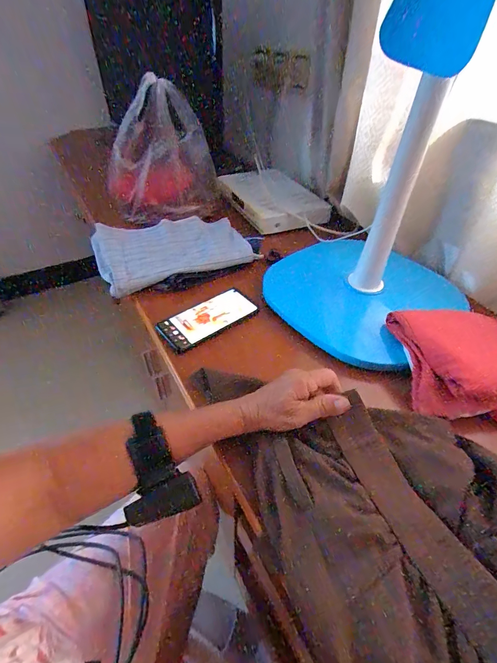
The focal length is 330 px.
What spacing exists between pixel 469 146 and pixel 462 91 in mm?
120

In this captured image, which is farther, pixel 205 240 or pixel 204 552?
pixel 205 240

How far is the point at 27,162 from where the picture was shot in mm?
484

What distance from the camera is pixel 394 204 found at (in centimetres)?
45.5

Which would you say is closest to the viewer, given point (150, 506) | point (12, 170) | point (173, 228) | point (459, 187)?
point (150, 506)

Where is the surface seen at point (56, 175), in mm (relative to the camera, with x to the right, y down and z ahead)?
(-303, -246, 521)

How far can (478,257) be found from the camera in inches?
22.68

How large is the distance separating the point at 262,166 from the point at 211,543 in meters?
0.829

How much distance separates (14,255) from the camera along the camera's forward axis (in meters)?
0.648

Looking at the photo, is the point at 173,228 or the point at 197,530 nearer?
the point at 197,530

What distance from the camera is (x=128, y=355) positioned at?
56.9 cm

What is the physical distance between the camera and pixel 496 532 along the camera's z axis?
11.06 inches

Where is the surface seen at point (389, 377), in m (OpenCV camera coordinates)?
(0.205, 0.067, 0.482)

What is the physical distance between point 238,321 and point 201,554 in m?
0.367

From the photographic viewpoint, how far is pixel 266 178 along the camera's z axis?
0.873m

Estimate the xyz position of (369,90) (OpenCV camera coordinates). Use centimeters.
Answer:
(19.0, -37.8, 51.8)

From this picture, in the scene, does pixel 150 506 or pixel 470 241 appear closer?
pixel 150 506

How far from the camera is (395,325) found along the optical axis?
479 mm

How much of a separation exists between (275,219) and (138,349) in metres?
0.406

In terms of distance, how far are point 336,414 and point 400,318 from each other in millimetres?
205

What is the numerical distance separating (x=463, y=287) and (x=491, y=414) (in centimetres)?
29.1

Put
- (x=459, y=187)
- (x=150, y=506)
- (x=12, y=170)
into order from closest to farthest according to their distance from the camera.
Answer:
(x=150, y=506), (x=12, y=170), (x=459, y=187)

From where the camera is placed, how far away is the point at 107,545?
0.445 meters
